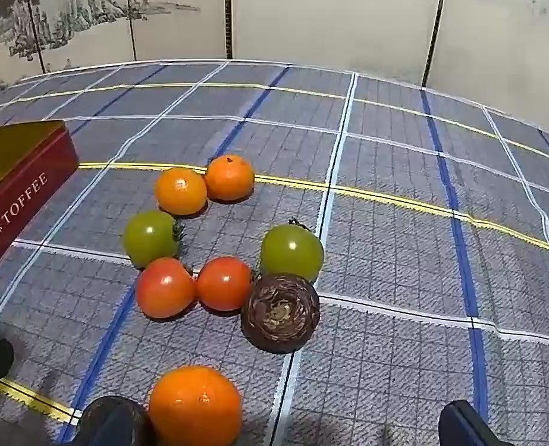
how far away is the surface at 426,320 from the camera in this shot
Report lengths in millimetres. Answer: 198 millimetres.
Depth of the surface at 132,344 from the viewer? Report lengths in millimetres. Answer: 182 millimetres.
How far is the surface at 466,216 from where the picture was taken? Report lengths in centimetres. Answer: 27.3 centimetres.
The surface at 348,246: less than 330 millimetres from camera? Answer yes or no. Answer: Yes.
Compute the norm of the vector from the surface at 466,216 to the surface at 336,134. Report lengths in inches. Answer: 6.2 inches.
